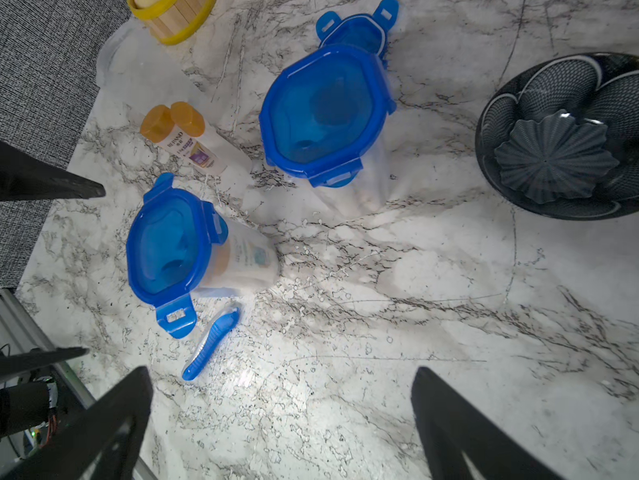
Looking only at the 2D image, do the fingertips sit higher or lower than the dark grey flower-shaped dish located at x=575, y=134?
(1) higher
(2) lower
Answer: (2) lower
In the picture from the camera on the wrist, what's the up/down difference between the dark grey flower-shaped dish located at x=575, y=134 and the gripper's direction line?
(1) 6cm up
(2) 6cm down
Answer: (1) 6cm up
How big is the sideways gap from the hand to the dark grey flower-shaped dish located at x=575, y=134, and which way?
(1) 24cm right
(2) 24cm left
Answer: (1) 24cm right
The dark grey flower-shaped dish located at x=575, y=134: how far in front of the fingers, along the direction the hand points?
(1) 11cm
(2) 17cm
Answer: (2) 17cm
